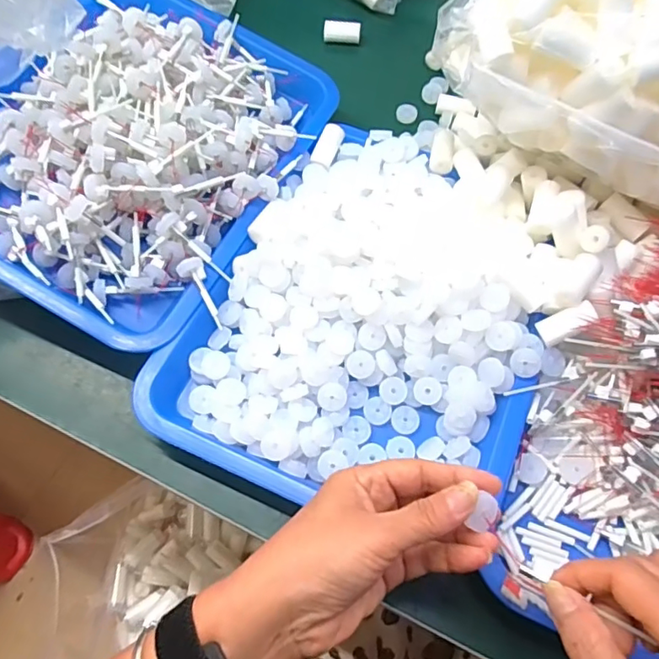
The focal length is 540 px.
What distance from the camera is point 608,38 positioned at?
0.35 metres

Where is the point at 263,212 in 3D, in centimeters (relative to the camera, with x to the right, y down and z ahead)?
(-5.5, -9.6, 44.4)

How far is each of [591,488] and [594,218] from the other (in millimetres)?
216

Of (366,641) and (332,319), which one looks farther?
(366,641)

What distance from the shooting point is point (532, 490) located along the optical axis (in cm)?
37.8

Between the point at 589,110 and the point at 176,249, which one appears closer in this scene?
the point at 589,110

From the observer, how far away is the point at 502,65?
36.5 cm

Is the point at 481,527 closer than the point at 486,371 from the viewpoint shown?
Yes

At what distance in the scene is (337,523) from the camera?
0.26 m

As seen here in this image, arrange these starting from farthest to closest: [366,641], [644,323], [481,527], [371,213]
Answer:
[366,641] > [371,213] > [644,323] > [481,527]

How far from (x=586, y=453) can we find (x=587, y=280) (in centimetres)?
12.4

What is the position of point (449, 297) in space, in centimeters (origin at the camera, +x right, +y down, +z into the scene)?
(8.7, -2.4, 39.1)

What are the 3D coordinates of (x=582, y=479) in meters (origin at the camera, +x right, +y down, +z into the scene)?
(0.176, 0.104, 0.374)

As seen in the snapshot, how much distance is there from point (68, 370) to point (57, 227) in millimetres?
113

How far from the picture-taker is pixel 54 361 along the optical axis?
0.43 meters

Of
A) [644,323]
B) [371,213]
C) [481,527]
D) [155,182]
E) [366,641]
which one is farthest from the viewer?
[366,641]

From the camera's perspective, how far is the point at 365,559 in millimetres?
254

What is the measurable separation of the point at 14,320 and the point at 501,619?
0.43 meters

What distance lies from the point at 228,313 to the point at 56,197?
0.15 m

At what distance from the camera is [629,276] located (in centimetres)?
41.1

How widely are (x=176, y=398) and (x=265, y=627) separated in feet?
0.65

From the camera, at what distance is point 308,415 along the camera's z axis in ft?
1.27

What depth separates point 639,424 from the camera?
1.186ft
